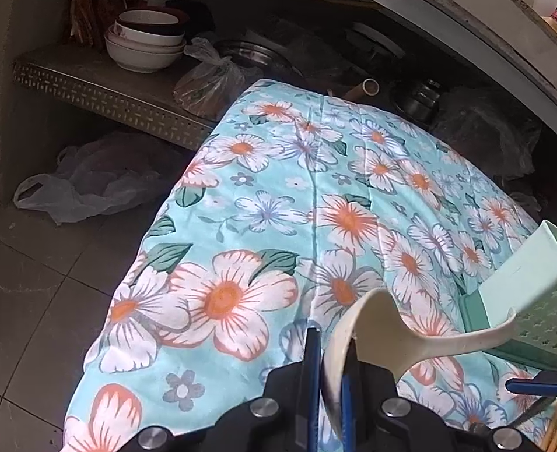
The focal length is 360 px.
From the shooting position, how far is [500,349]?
23.5 cm

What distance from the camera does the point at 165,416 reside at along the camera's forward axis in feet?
0.415

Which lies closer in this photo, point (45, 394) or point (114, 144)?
point (45, 394)

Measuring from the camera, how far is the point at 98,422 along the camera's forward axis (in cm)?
11.8

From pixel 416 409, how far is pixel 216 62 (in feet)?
2.017

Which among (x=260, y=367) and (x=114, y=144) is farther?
(x=114, y=144)

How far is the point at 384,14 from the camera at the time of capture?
2.369 ft

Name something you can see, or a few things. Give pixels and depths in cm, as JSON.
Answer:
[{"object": "floral quilt", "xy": [270, 207], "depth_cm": 25.0}, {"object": "cream plastic ladle", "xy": [386, 335], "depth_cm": 12.7}]

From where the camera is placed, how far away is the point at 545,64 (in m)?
0.349

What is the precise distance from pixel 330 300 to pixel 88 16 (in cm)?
77.4

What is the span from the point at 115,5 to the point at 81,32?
0.344ft

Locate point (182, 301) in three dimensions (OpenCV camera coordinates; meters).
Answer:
(-0.049, 0.037, 0.174)

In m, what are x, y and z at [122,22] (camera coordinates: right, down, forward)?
(-0.308, -0.384, 0.553)

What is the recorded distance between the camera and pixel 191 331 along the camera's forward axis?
0.534 ft

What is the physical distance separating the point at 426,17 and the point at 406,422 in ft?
1.555

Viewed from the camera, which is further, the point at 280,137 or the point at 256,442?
the point at 280,137

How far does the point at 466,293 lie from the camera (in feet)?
0.930

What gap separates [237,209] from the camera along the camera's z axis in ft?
0.799
